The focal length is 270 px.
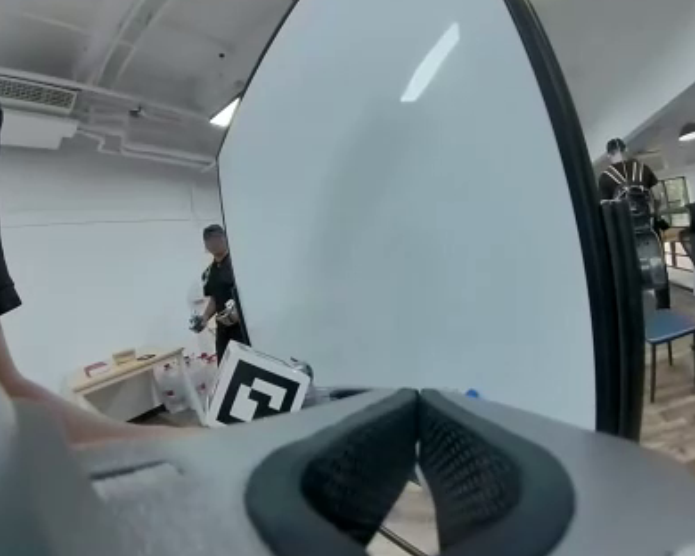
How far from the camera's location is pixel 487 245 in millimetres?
219

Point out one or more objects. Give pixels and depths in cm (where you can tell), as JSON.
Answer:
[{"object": "person", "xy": [218, 282]}, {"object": "big whiteboard", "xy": [421, 157], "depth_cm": 25.9}]

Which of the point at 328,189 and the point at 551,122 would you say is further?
the point at 328,189

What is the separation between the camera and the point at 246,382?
0.674 feet

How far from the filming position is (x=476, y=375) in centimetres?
25.9

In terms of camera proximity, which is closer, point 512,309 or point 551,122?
point 551,122

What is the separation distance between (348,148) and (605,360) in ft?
1.270

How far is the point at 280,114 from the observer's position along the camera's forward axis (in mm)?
526

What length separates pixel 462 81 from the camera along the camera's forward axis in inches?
7.79

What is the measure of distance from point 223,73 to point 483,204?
3912 mm

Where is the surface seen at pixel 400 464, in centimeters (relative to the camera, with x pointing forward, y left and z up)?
(9.6, -1.7, -7.5)

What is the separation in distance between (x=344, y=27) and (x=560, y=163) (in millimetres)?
377

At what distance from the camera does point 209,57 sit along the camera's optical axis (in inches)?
98.52

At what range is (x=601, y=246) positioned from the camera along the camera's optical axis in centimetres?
13.6

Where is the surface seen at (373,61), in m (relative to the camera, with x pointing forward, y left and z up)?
(0.285, -0.019, 0.277)

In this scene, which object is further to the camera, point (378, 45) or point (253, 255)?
point (253, 255)

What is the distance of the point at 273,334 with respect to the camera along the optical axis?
831 millimetres

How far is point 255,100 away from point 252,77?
0.313ft
